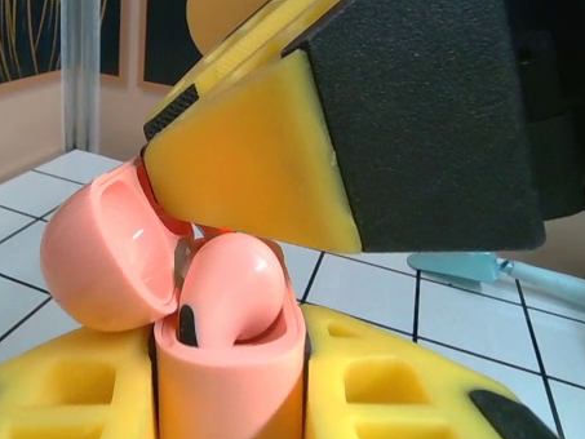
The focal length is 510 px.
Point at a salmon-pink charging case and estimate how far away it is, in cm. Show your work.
Location: (106, 256)
Opposite edges: (71, 196), (163, 316)
Apparent size = sqrt((163 - 71)^2 + (316 - 196)^2) = 151 px
Physical size: about 2.2 cm
Depth = focal length * physical size / apparent size = 510 * 2.2 / 151 = 7.4 cm
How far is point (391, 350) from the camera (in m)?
0.08
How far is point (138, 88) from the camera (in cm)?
77.3
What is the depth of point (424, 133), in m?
0.08
